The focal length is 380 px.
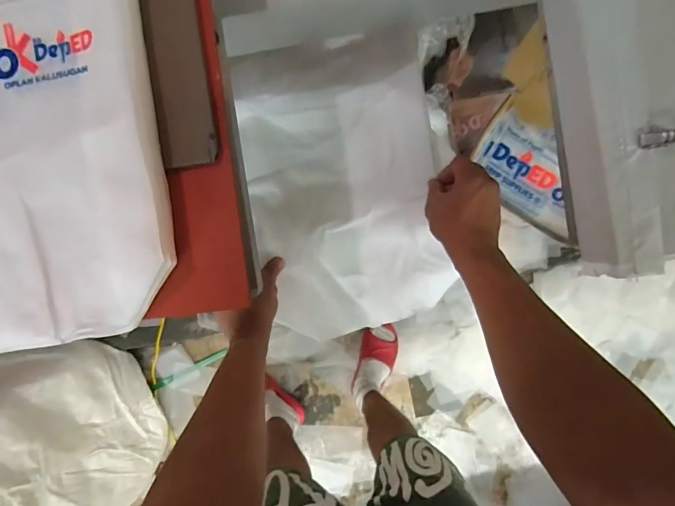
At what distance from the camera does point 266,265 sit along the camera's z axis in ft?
1.66

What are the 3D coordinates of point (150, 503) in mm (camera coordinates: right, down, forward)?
(-138, 185, 281)

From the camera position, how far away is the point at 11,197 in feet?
1.00

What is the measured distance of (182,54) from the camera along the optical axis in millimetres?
310

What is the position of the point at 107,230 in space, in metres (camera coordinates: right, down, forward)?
(-0.179, -0.018, 0.296)

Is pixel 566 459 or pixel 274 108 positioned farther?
pixel 274 108

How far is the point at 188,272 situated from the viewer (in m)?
0.32

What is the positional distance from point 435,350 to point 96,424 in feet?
3.37

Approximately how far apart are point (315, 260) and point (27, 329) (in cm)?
33.1

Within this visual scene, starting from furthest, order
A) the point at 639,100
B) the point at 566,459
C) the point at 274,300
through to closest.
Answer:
the point at 274,300
the point at 566,459
the point at 639,100

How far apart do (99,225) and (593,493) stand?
1.344ft

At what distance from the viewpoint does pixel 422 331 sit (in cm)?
121.3

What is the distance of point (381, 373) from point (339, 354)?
5.86 inches

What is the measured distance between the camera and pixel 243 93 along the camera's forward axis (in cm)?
54.4

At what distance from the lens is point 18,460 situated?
0.94 metres

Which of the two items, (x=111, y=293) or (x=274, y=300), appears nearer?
(x=111, y=293)

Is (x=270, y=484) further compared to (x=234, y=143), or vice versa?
(x=270, y=484)

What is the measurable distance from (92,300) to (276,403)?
0.91 metres

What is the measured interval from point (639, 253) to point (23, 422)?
129.1 centimetres

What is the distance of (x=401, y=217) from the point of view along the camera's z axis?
537 mm

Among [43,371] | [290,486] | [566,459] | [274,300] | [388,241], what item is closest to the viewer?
[566,459]

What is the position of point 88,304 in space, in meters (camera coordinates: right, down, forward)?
(-0.203, 0.042, 0.310)

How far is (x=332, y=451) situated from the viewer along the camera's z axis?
4.090 ft
